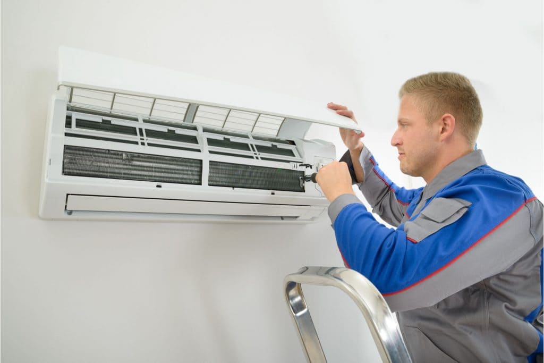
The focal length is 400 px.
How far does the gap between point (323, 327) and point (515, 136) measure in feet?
5.36

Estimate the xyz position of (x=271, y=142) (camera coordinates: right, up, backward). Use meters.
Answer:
(0.00, 0.16, -1.62)

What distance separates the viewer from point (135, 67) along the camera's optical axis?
3.77ft

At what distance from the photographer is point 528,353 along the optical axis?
1235 millimetres

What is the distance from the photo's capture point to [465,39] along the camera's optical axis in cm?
238

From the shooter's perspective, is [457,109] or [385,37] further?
[385,37]

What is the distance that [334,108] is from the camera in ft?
5.42

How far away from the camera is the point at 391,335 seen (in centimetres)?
89

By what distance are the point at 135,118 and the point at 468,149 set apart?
1189 millimetres

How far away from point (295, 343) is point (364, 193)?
2.37 ft

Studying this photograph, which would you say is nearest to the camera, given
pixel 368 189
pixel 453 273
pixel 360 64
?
pixel 453 273

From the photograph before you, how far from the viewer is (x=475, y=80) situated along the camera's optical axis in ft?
8.10

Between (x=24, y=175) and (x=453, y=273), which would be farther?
(x=24, y=175)

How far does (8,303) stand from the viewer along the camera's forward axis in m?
1.22

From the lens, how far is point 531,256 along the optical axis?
125cm

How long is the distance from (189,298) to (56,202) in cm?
59

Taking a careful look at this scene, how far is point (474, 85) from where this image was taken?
8.13 ft

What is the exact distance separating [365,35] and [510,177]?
1301 millimetres

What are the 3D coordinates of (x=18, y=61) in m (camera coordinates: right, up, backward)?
(-0.85, 0.40, -1.35)

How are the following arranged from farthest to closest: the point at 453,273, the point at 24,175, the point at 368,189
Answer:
the point at 368,189, the point at 24,175, the point at 453,273

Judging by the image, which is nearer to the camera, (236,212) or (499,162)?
(236,212)

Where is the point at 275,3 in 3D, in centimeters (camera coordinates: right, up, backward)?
(2, 87, -197)

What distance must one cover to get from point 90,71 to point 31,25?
0.56m
